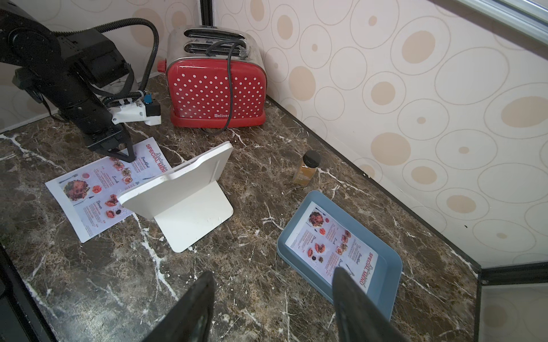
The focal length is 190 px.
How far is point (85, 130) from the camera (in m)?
0.35
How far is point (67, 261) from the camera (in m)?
0.36
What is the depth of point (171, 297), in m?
0.36
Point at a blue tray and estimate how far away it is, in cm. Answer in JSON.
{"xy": [385, 280], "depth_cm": 45.6}
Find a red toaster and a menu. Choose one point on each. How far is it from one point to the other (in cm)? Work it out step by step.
Red toaster: at (197, 73), depth ≈ 43.9 cm
Menu: at (86, 190), depth ≈ 42.3 cm
Offset across the image ≈ 34.5 cm
Depth offset = 43.9 - 42.3 = 1.6 cm
Total distance = √(offset across the image² + depth offset²) = √(34.5² + 1.6²) = 34.5 cm
